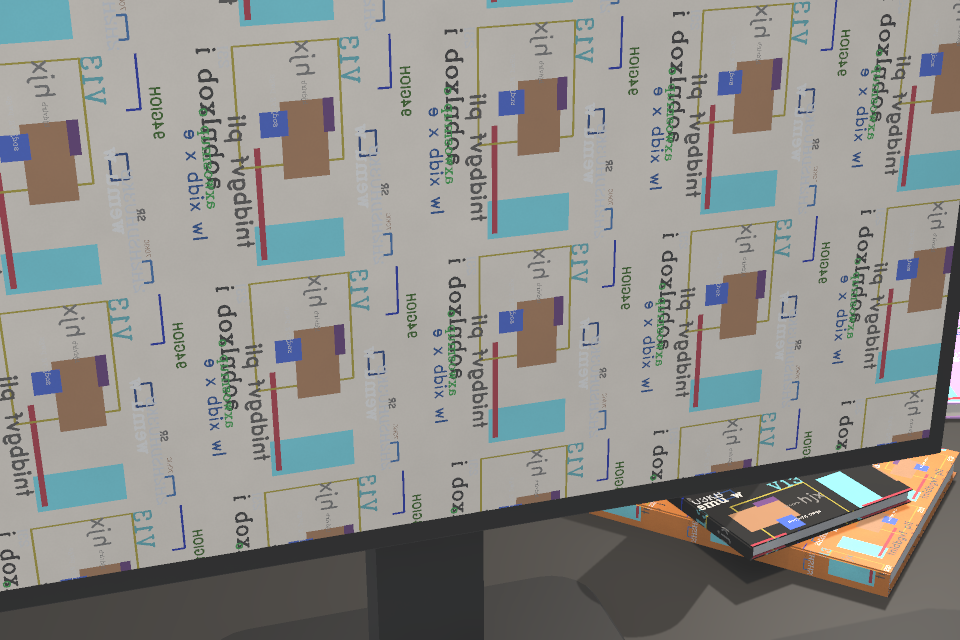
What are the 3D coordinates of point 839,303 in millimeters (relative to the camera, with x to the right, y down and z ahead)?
(178, -8, 748)

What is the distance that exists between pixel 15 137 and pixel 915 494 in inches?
23.47

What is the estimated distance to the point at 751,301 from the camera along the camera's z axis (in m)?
0.732

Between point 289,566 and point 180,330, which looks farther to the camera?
point 289,566

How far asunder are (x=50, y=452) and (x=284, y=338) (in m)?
0.112

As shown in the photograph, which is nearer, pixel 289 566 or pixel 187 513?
pixel 187 513

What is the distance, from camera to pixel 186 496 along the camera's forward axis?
683 millimetres

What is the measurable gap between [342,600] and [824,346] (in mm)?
312

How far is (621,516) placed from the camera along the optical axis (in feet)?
3.081

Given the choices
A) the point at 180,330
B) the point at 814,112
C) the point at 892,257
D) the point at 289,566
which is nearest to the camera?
the point at 180,330

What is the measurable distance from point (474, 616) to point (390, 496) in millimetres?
96

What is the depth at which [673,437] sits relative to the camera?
0.750 m

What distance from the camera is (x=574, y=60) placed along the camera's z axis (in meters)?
0.655

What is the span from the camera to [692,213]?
0.703m

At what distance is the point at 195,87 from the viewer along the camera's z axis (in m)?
0.611

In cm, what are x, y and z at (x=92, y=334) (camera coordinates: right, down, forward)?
(-16.4, 0.6, 63.9)

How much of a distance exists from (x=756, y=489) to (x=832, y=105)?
0.994 feet

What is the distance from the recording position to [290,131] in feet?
2.068

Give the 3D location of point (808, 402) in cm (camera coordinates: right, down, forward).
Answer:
(16.7, 4.2, 76.6)

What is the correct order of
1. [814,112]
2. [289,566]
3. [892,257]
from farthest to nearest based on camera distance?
[289,566], [892,257], [814,112]

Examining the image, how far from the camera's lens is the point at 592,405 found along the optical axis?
0.728 metres

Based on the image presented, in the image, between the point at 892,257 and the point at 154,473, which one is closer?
the point at 154,473
